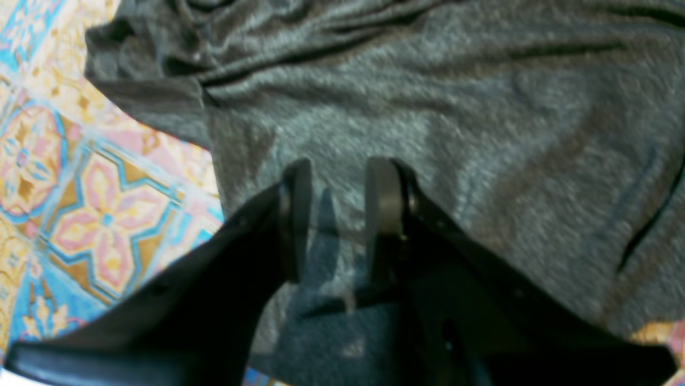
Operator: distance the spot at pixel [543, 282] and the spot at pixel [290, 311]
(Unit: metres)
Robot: 0.130
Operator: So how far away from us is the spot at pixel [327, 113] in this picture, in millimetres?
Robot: 169
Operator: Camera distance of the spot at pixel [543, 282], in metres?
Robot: 0.142
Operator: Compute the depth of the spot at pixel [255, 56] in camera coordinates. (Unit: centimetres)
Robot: 17.2
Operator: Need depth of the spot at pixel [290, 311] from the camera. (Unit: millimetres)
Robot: 159
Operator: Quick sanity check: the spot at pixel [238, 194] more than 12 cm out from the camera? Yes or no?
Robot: yes
